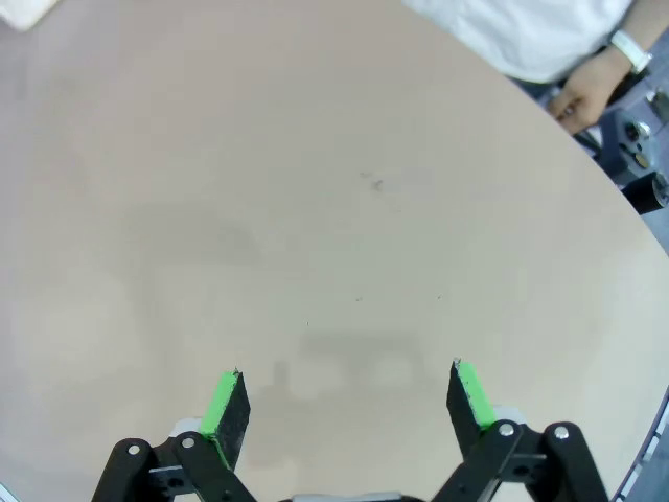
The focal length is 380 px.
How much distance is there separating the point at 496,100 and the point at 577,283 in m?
0.18

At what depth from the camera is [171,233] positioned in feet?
0.82

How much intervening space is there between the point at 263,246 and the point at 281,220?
0.88 inches

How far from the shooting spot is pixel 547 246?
0.959ft

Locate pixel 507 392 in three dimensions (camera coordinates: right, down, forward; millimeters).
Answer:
(136, 105, 266)

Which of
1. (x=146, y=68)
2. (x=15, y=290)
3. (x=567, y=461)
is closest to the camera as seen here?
(x=567, y=461)

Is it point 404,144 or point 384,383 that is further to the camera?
point 404,144

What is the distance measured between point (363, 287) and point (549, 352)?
0.17m

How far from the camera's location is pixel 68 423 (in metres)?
0.22

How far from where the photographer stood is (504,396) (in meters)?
0.27

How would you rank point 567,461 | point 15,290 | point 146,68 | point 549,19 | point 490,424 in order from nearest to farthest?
1. point 567,461
2. point 490,424
3. point 15,290
4. point 146,68
5. point 549,19

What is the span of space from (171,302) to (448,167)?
9.18 inches

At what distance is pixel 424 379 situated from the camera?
25.9 cm

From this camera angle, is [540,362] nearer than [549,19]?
Yes

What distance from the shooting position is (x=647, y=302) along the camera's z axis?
30.5 cm

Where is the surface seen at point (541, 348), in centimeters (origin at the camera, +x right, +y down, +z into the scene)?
(17.2, 7.3, 27.6)

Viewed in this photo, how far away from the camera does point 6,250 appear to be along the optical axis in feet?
0.75

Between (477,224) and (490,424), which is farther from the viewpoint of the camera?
(477,224)

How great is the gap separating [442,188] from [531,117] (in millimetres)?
136

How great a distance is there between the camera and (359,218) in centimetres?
27.1

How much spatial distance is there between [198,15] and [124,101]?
4.26 inches

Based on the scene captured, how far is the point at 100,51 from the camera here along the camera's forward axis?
0.26m

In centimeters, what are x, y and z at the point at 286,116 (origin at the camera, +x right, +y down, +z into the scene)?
(-3.7, -11.1, 27.7)
